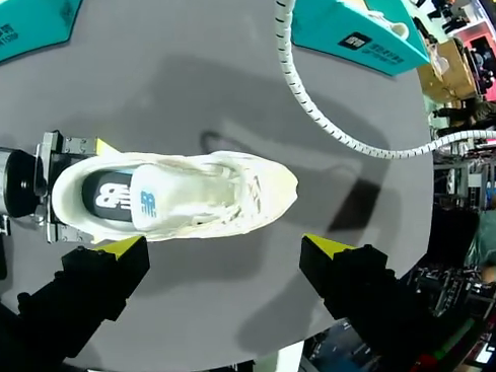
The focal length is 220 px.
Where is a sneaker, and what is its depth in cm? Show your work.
Location: (190, 198)
Opposite edges: (174, 155), (174, 238)
Apparent span = 238 - 155 = 83 px
Real span ≈ 8.1 cm
Depth = focal length · real span / apparent span = 220 · 8.1 / 83 = 21.5 cm
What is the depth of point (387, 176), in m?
0.399
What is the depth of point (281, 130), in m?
0.327
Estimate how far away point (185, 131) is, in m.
0.289
